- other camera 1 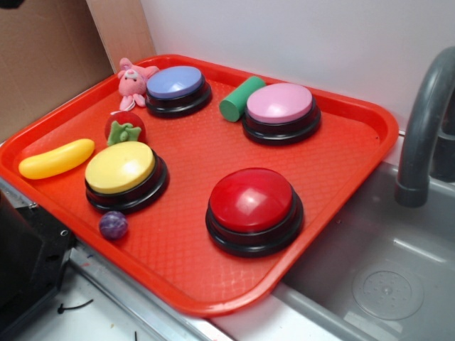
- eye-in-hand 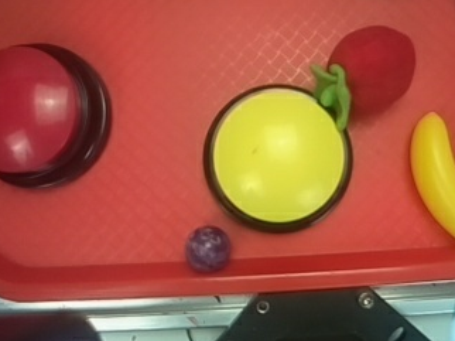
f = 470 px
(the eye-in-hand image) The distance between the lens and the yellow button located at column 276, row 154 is 25.0 cm.
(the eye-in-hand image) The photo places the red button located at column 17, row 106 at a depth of 24.1 cm.
